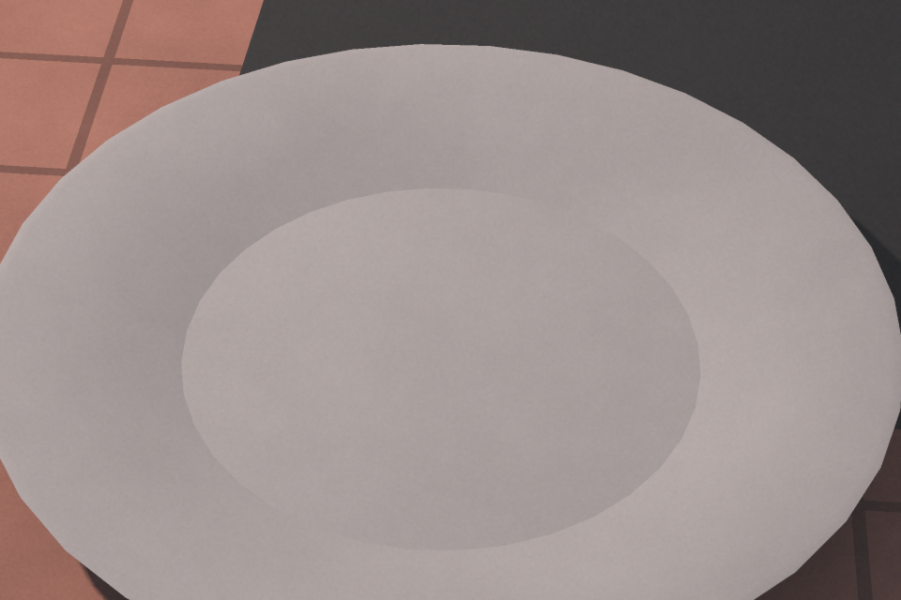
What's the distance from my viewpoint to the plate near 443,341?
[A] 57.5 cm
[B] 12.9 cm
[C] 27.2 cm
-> A
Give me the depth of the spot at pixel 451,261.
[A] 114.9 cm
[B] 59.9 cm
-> B
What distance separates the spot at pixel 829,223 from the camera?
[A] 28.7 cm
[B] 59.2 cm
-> B
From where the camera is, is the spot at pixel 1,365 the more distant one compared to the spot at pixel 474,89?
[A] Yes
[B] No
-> B
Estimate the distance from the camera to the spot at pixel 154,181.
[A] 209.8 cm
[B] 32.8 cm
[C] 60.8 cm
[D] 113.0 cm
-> C
